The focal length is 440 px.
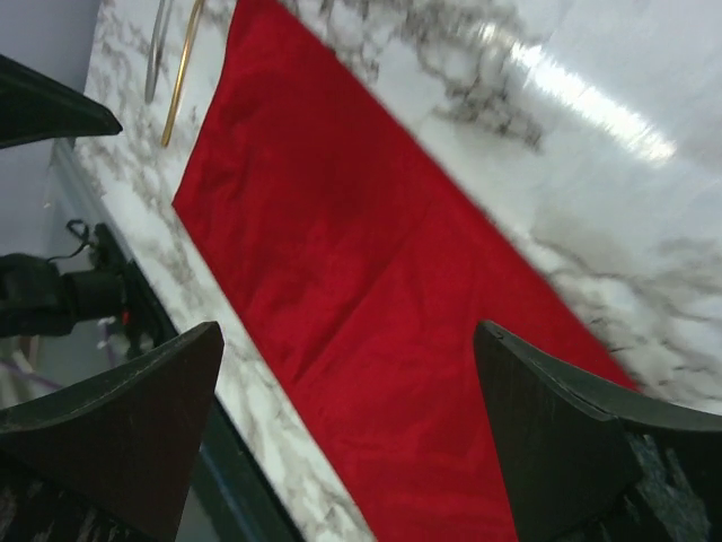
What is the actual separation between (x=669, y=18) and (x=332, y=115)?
0.20 m

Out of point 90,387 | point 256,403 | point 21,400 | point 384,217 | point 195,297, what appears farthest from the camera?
point 21,400

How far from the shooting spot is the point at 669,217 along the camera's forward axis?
20.1cm

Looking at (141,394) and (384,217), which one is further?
(384,217)

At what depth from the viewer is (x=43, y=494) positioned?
6.7 centimetres

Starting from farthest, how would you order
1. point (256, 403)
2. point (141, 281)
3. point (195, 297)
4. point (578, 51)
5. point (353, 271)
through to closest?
point (141, 281) → point (195, 297) → point (256, 403) → point (353, 271) → point (578, 51)

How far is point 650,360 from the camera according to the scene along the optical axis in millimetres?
213

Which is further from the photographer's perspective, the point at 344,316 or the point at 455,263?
the point at 344,316

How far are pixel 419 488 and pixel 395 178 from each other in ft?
0.70

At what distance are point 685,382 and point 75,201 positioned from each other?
750 mm

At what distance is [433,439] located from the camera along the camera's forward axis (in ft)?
0.97

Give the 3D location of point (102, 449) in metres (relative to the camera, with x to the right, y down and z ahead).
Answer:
(-0.049, 0.033, 0.081)

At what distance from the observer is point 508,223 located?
0.818 ft

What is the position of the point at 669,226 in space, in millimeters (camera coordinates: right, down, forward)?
(141, -22, 202)

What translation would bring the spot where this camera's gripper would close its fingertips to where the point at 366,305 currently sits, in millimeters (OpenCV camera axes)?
(7, 4, 172)

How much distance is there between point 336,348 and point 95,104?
0.23 meters

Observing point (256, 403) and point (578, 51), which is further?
point (256, 403)

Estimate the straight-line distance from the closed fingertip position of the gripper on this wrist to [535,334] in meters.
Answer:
0.14

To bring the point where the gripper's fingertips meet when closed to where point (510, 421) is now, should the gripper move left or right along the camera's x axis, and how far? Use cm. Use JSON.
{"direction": "right", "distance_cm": 4.4}

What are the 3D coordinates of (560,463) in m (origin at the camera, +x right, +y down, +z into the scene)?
(0.038, 0.037, 0.085)

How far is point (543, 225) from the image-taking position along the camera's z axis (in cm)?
23.7

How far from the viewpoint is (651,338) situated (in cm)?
21.2

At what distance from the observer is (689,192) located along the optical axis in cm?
19.6

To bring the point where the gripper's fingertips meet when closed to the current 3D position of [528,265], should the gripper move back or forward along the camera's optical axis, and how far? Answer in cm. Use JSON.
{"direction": "forward", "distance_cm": 9.5}

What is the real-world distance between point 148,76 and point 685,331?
0.53 meters

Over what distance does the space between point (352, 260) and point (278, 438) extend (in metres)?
0.20

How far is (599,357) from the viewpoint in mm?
226
